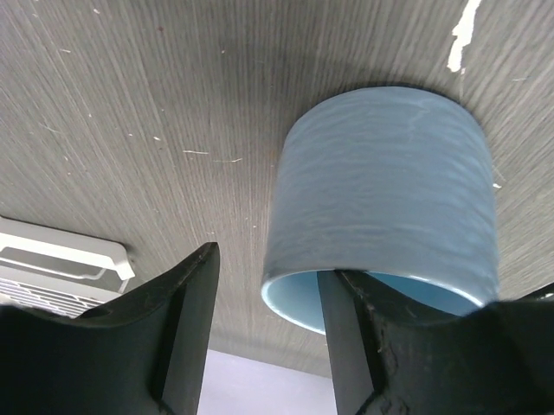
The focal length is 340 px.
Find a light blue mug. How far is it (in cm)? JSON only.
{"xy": [383, 194], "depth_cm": 11.8}
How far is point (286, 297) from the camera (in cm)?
16.0
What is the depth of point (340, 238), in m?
0.116
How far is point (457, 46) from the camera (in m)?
0.128
